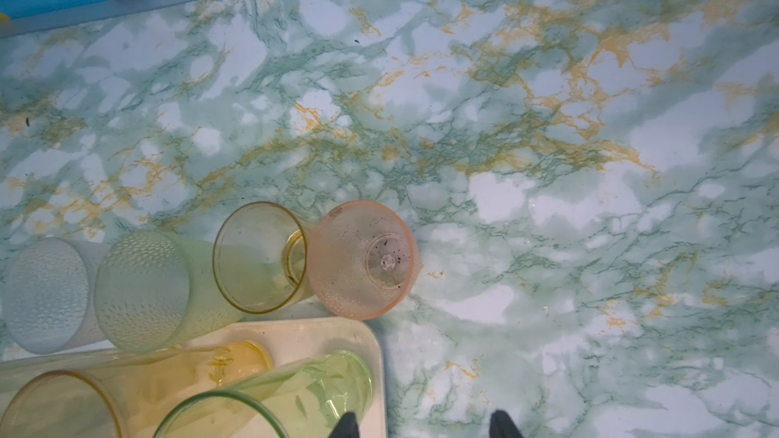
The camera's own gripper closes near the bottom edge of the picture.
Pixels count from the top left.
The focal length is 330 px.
Q: Do we move right or left to line up with the tray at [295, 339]?
A: Going by the photo, left.
Q: How much farther forward along the approach axis is the tray than the fingertips?
A: About 17.0 centimetres.
